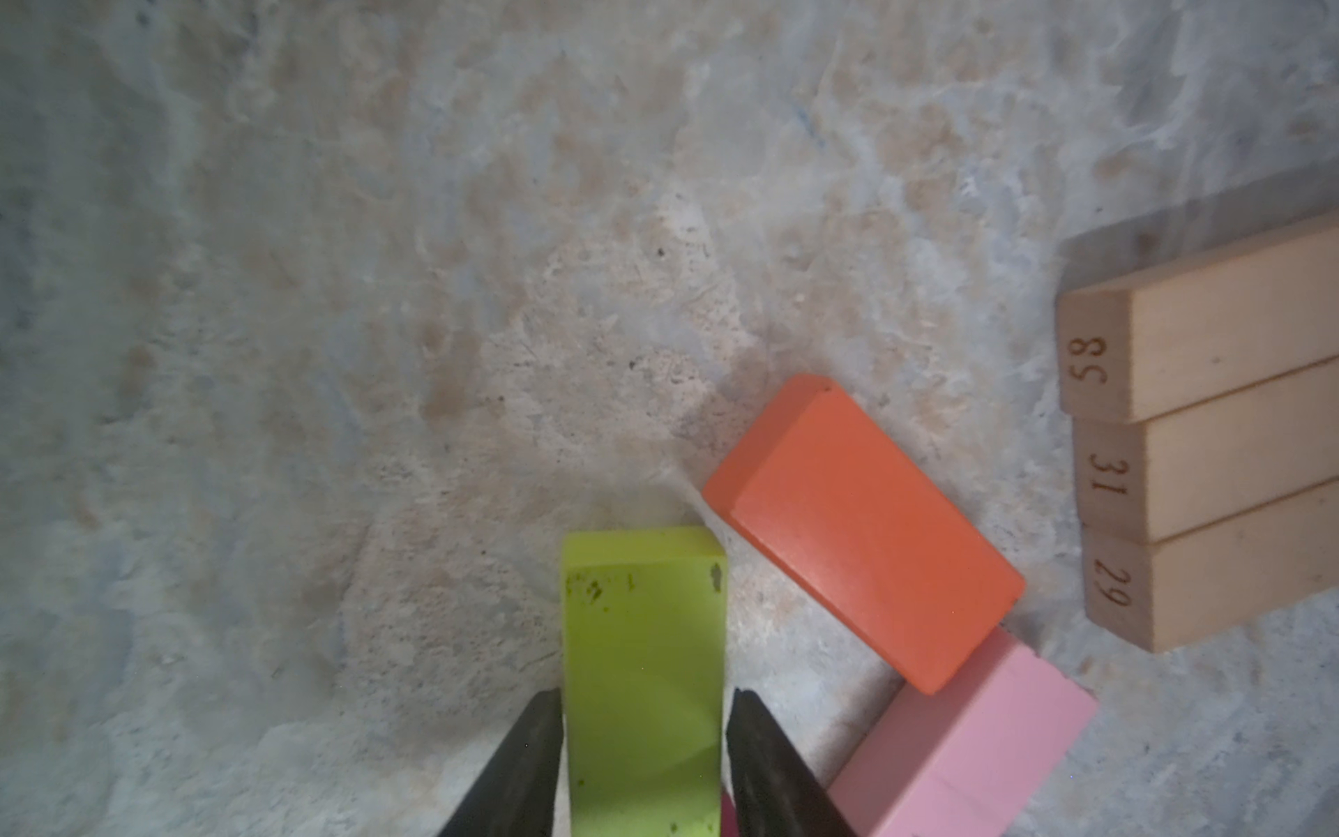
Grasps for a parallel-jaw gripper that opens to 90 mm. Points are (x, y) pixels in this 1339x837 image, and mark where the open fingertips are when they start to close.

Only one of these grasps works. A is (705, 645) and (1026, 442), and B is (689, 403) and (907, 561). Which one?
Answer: A

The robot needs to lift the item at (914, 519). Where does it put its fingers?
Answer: [[769, 628], [937, 426]]

